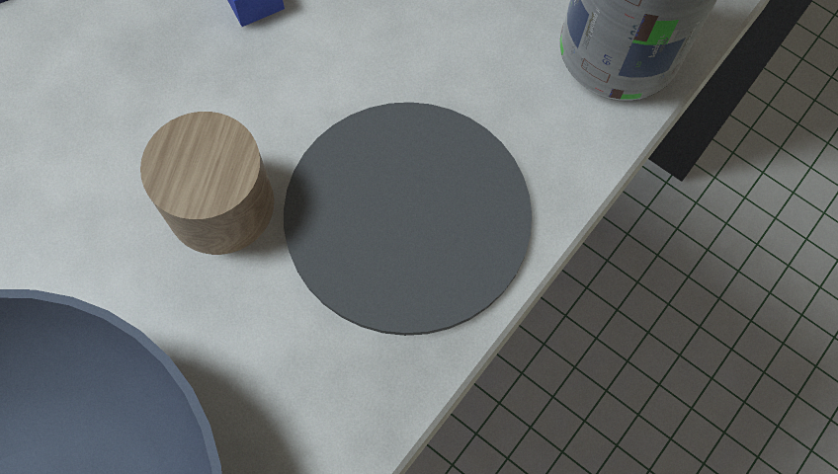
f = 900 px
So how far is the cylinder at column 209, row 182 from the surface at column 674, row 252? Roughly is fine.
roughly 105 centimeters
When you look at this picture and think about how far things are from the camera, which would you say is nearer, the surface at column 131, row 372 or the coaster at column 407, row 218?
The surface at column 131, row 372 is nearer the lens.
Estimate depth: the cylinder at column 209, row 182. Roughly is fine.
Around 33 centimeters.
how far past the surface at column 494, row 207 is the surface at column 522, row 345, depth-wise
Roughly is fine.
Roughly 86 centimeters.
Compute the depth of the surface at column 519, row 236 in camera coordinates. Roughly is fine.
36 centimeters.
